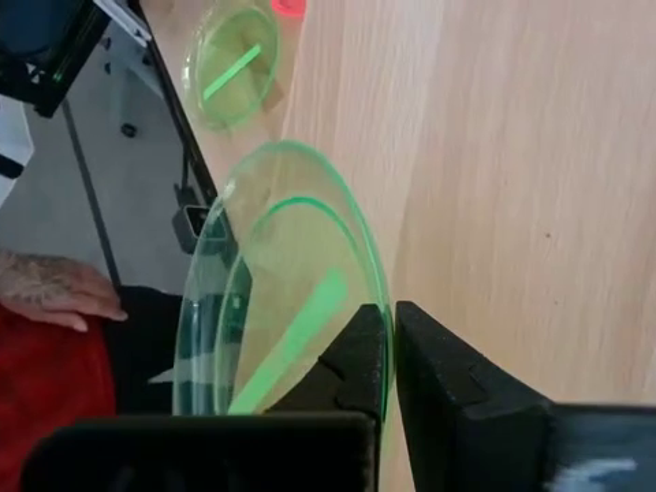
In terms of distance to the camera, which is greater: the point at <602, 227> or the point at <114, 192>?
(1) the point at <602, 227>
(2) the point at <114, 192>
2

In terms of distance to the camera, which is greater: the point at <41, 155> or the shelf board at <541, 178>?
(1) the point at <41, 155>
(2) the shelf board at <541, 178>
1

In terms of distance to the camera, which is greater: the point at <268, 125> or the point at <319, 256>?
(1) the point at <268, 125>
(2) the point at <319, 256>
1

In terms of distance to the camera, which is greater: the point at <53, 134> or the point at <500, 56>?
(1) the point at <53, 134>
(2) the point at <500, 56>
1

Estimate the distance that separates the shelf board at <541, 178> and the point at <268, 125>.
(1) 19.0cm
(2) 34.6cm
2

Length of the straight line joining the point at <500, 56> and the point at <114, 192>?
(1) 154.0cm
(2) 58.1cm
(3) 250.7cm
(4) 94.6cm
3

